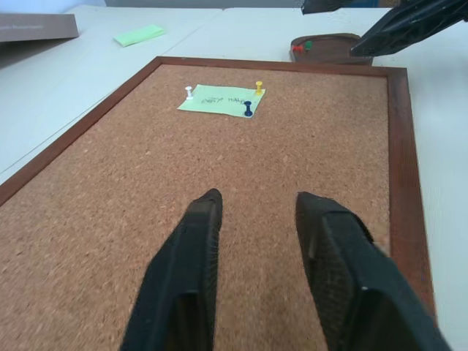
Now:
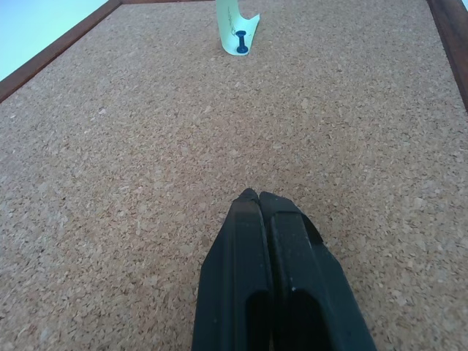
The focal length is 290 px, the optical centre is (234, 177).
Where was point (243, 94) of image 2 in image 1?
[245, 148]
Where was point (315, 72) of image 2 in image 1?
[296, 136]
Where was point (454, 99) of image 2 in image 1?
[383, 164]
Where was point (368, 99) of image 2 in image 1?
[328, 159]
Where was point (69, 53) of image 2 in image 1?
[123, 103]
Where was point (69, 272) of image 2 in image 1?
[129, 255]
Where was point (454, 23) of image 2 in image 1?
[399, 106]
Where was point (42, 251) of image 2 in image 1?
[112, 241]
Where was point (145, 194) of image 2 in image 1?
[176, 211]
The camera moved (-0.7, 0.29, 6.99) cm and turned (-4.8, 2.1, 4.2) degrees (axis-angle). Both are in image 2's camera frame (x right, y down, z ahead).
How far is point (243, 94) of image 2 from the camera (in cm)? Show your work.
In image 1: (245, 148)
Lens distortion: small
With the camera's turn undone = (245, 148) rotated by (4.8, -2.1, -4.2) degrees = (231, 123)
Parallax in y = 123 - 94 = 29 px
Pixels from centre = 123 - 177 = -54 px
Depth = (focal length * move down - pixels from centre * move ahead) / parallax = (290 * 0.29 - (-54) * 6.99) / 29 = (84.1 - (-377.46)) / 29 = 461.56 / 29 = 15.9 cm
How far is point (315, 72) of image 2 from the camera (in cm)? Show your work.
In image 1: (296, 136)
Lens distortion: small
With the camera's turn undone = (296, 136) rotated by (4.8, -2.1, -4.2) degrees = (282, 107)
Parallax in y = 107 - 72 = 35 px
Pixels from centre = 107 - 177 = -70 px
Depth = (focal length * move down - pixels from centre * move ahead) / parallax = (290 * 0.29 - (-70) * 6.99) / 35 = (84.1 - (-489.3)) / 35 = 573.4 / 35 = 16.4 cm
